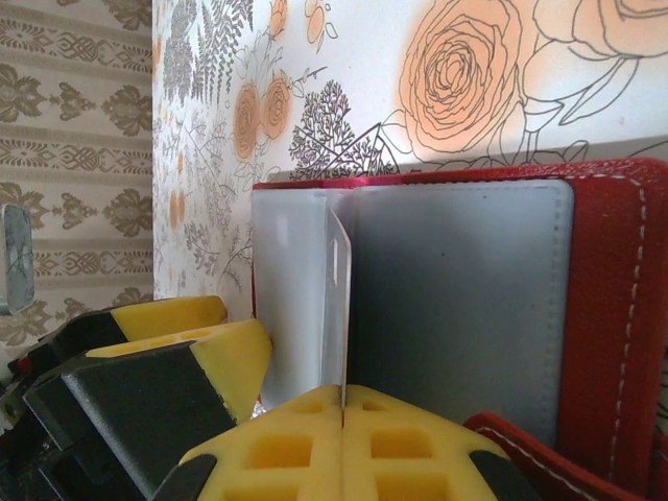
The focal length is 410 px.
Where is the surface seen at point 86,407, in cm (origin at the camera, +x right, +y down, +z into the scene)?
(-7.4, 4.6, 11.8)

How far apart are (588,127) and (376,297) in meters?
0.061

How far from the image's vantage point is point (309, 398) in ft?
0.272

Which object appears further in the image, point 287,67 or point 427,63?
point 287,67

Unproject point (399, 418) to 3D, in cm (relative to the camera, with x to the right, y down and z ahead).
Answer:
(1.1, 3.0, 7.4)

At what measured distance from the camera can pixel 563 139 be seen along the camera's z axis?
73 millimetres

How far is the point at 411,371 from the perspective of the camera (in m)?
0.097

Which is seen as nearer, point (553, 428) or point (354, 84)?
point (553, 428)

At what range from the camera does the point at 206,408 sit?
132 mm

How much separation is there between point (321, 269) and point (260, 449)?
61 millimetres

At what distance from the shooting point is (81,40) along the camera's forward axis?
20.73 inches

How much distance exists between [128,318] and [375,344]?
0.176 m

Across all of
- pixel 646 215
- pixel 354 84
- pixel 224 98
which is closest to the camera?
pixel 646 215

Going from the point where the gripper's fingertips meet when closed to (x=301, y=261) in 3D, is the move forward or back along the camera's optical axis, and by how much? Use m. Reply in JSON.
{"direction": "forward", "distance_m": 0.038}

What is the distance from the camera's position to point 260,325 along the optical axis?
16.6cm

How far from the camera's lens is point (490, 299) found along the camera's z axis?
0.249 feet

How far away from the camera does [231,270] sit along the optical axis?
0.243m

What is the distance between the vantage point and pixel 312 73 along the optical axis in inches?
6.02

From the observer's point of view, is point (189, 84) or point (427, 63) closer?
point (427, 63)

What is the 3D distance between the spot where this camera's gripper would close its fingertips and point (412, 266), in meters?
0.036

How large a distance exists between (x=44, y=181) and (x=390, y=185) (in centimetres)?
57.6

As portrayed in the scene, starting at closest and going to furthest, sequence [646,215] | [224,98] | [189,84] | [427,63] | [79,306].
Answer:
[646,215] < [427,63] < [224,98] < [189,84] < [79,306]

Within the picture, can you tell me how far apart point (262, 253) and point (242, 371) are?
4.4 cm

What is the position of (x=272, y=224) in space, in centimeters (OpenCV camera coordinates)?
(-2.3, -0.9, 14.6)

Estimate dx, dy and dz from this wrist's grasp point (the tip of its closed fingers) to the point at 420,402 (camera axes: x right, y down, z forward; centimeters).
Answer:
(1.8, 0.0, 0.2)

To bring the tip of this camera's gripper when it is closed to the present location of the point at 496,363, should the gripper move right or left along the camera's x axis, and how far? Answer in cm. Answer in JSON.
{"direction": "right", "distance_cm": 2.8}
